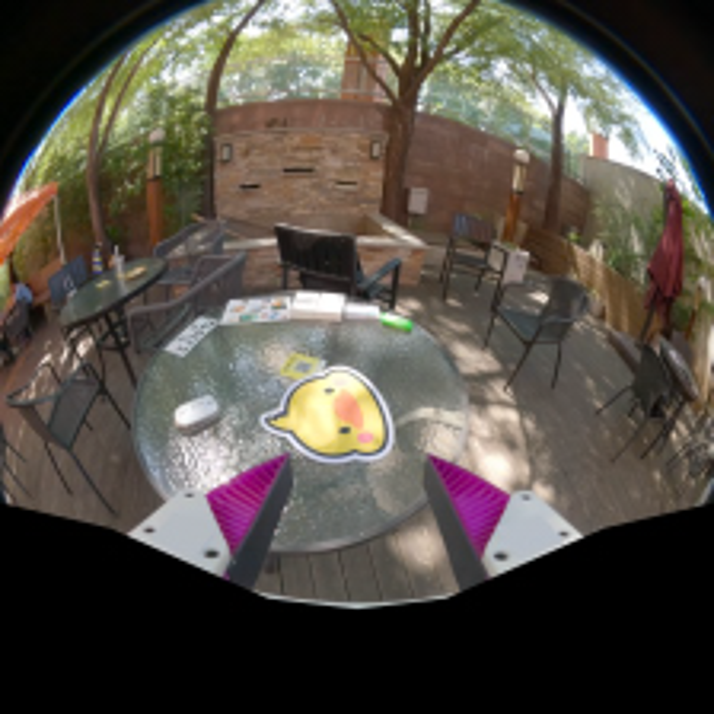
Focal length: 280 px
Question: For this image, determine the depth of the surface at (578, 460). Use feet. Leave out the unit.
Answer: 4.0

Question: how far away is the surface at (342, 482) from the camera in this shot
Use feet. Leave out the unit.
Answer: 1.4

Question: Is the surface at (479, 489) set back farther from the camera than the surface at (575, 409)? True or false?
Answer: false

